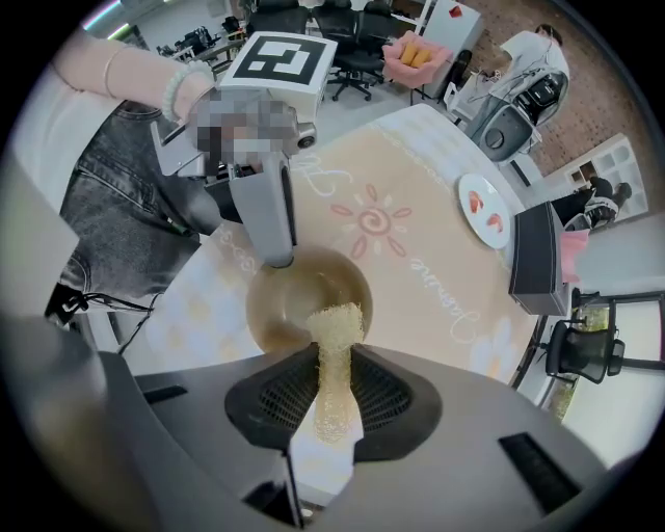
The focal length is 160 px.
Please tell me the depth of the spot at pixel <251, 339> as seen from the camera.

Approximately 7.0 in.

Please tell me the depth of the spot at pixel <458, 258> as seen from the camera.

Approximately 8.3 in.

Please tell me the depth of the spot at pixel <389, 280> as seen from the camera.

Approximately 7.8 in.

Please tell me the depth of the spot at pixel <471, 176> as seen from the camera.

Approximately 9.0 in.

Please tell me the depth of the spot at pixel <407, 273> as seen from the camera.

Approximately 8.0 in.

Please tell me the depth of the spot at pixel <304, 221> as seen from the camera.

Approximately 7.9 in.

